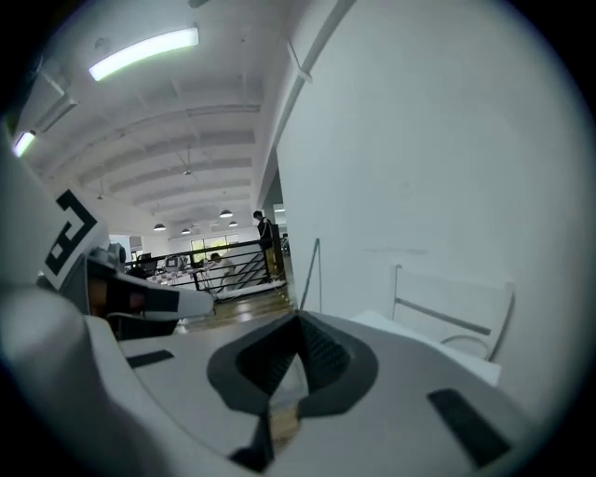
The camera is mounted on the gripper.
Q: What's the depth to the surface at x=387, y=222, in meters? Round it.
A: 0.44 meters.
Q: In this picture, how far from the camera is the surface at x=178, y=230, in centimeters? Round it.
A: 456 centimeters.
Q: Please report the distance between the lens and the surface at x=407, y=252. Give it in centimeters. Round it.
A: 38 centimeters.
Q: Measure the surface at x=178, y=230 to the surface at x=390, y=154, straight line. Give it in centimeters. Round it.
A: 655 centimeters.
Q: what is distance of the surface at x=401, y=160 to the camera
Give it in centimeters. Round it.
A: 34 centimeters.
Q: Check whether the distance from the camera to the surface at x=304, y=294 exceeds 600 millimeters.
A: Yes.
